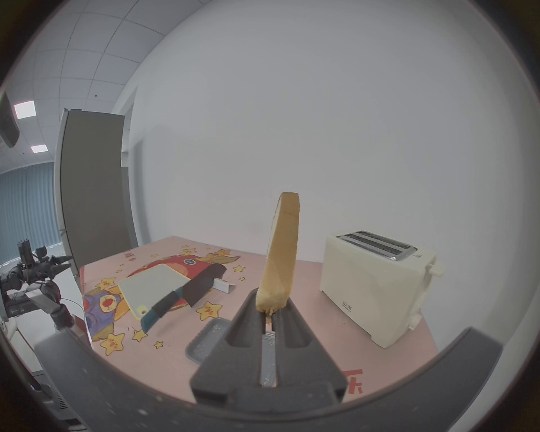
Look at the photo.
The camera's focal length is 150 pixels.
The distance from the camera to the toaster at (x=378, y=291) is 18.6 centimeters.
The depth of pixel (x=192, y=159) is 66.9 centimeters.
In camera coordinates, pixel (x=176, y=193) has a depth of 76.7 centimeters.
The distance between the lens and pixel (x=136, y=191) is 104.0 centimeters.
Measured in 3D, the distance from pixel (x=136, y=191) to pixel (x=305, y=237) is 147.8 centimeters.
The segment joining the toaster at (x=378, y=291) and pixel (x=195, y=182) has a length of 79.7 centimeters.
